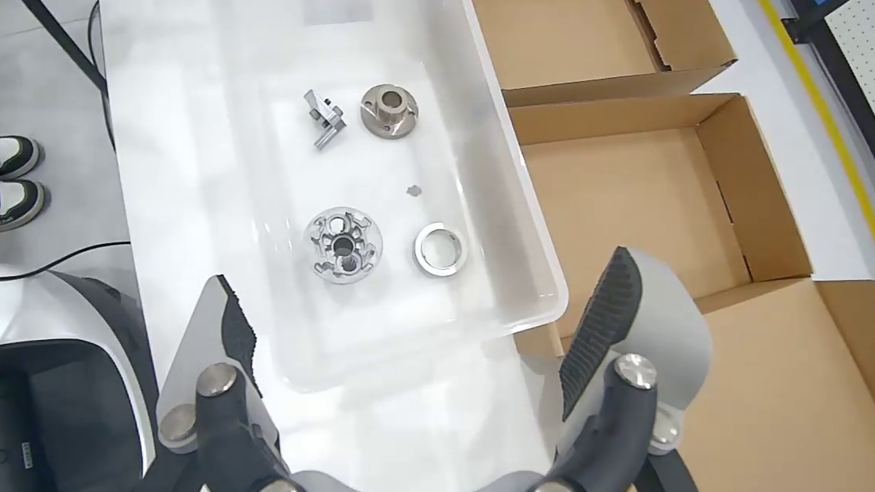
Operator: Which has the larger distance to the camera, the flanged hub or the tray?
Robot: The flanged hub.
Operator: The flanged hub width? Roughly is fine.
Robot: 5 cm.
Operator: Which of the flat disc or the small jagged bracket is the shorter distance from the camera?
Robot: The flat disc.
